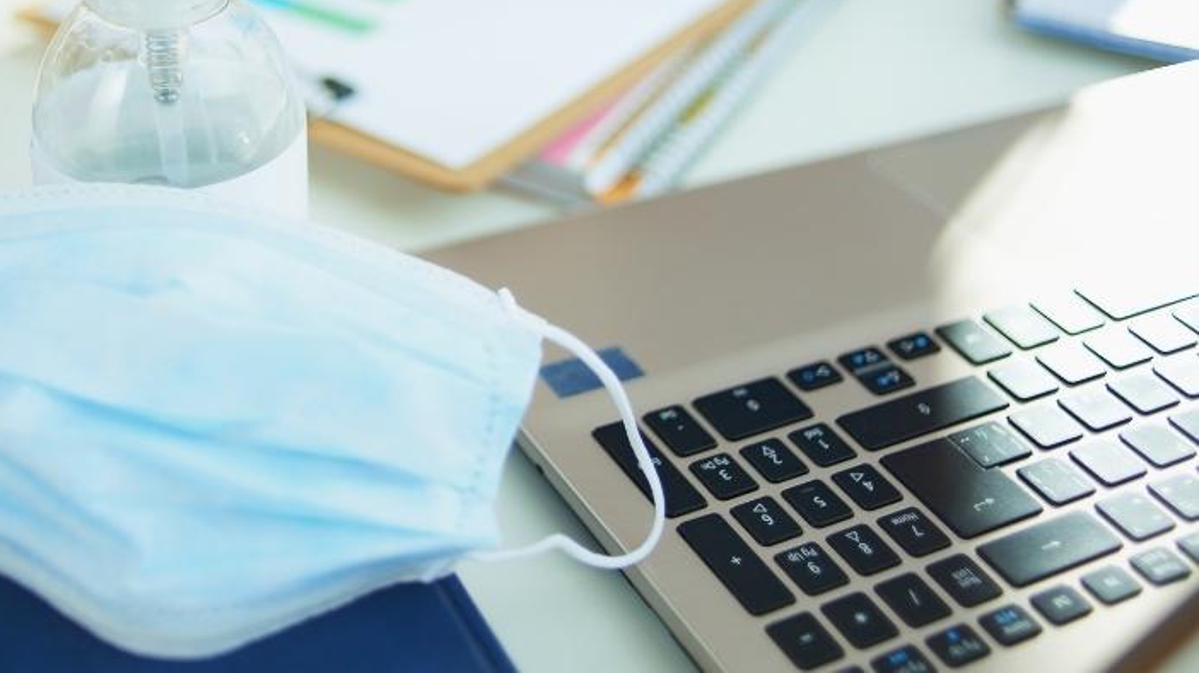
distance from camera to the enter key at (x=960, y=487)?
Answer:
About 425 millimetres
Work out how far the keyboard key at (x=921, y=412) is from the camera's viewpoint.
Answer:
About 445 millimetres
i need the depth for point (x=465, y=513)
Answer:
About 388 millimetres
